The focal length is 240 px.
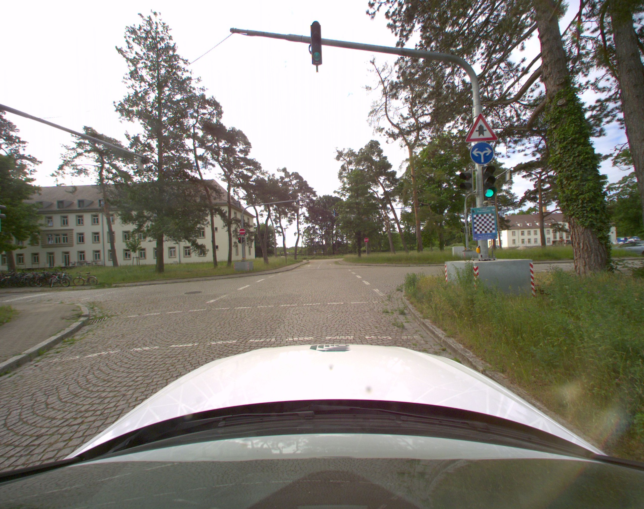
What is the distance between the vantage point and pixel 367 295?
818cm

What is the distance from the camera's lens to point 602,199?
656 centimetres

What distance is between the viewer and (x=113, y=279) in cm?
1869

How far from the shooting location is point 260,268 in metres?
26.9

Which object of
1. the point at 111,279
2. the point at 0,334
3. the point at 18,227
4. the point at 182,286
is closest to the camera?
the point at 0,334

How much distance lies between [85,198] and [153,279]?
167ft

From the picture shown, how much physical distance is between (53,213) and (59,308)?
192 feet

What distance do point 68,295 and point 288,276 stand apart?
1180 centimetres

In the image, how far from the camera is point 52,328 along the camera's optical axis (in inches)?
236

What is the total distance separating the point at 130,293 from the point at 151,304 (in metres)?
4.64

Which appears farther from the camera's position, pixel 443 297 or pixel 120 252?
pixel 120 252

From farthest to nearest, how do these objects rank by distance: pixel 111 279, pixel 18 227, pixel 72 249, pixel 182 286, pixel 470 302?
pixel 72 249 → pixel 18 227 → pixel 111 279 → pixel 182 286 → pixel 470 302

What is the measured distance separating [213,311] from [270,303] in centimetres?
166

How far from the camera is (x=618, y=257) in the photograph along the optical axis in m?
6.47

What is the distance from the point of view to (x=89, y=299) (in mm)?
11198

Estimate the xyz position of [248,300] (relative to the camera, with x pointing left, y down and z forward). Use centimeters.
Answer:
(275, 164, 847)

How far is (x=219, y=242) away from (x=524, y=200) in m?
49.9

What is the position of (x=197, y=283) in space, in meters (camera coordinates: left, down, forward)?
(8.23, 1.93, 15.31)

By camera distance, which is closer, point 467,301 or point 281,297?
point 467,301

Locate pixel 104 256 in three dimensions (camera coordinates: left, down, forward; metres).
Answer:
(43.16, 0.66, 46.87)

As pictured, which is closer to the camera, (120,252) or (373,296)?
(373,296)

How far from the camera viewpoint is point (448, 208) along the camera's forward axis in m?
37.4

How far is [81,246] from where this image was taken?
46.9 metres
